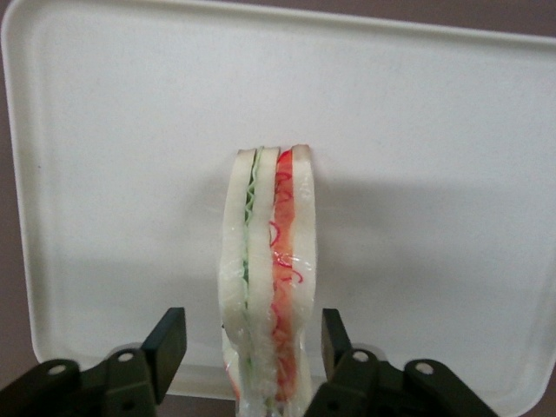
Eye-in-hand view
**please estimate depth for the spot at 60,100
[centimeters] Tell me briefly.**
The camera sees the spot at 60,100 at a depth of 20.8 cm.

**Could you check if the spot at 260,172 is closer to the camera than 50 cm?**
Yes.

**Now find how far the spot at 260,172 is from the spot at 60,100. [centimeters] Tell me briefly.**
Measured in 3D, the distance from the spot at 60,100 to the spot at 260,172 is 13.5 cm.

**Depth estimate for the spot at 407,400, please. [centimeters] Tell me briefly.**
The camera is separated from the spot at 407,400 by 10.0 cm.

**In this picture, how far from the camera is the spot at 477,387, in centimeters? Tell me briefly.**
From the lens, the spot at 477,387 is about 25.8 cm away.

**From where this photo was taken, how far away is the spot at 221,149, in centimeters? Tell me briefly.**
In camera coordinates, the spot at 221,149 has a depth of 21.4 cm.

